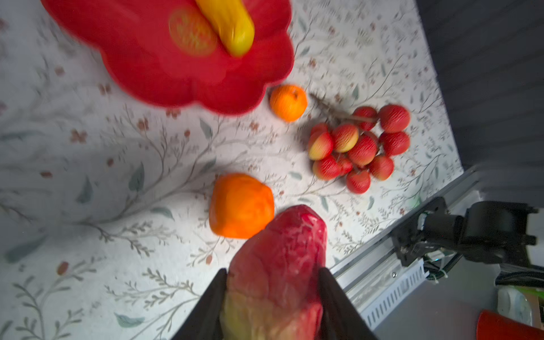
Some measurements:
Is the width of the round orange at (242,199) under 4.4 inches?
Yes
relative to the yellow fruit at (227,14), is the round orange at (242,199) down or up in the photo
down
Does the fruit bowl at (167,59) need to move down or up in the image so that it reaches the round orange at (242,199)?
down
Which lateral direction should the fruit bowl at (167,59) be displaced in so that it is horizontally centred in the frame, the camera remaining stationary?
right
